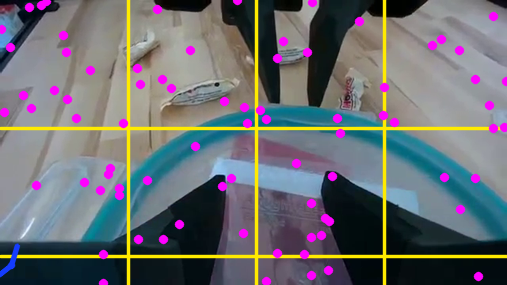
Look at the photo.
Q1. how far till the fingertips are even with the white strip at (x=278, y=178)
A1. 0.014 m

